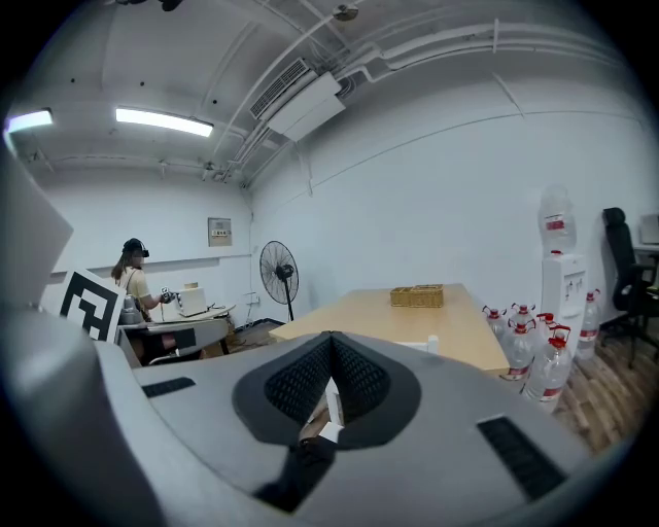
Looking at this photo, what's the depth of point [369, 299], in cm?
120.7 centimeters
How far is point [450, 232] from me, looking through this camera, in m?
1.179 meters
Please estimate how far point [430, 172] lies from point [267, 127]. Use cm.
227.8 centimeters
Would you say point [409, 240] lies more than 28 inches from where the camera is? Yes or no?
Yes
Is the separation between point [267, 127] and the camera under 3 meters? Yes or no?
Yes
